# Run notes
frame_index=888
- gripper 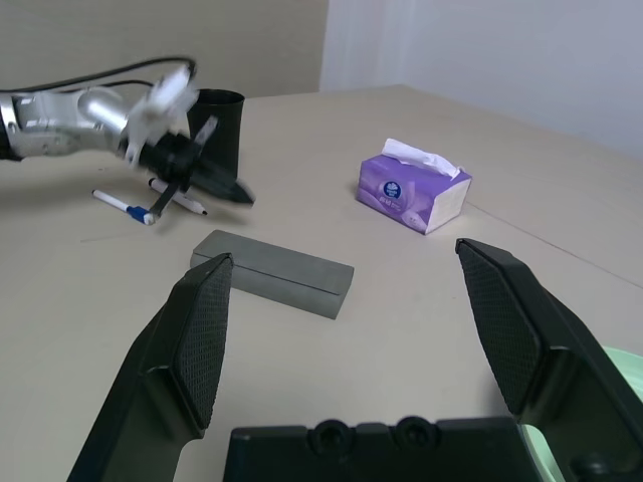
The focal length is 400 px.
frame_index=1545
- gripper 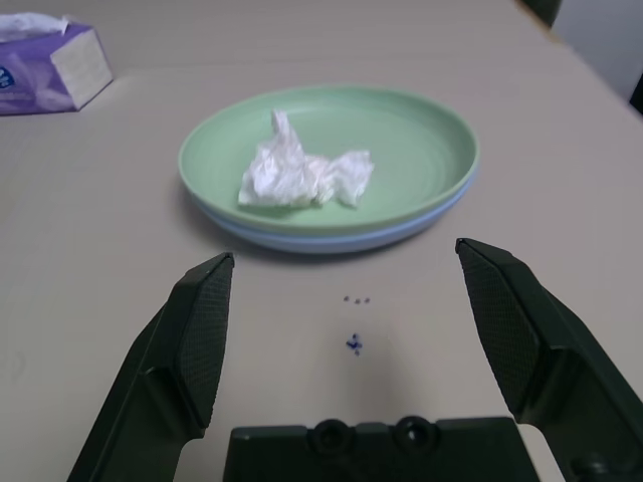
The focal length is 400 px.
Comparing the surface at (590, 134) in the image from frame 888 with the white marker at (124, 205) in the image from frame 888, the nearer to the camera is the white marker at (124, 205) in the image from frame 888.
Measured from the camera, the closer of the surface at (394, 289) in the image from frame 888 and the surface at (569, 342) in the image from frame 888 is the surface at (569, 342) in the image from frame 888.
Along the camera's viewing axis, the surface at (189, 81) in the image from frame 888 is 35 cm out.
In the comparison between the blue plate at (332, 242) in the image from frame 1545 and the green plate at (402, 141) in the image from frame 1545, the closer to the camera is the blue plate.
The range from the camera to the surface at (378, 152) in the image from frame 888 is 75 cm.
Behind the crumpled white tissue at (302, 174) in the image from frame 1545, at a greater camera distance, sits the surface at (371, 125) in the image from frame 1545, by 9 cm.
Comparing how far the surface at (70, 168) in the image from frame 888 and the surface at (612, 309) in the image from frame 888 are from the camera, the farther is the surface at (70, 168) in the image from frame 888.
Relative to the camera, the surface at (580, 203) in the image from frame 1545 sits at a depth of 25 cm.
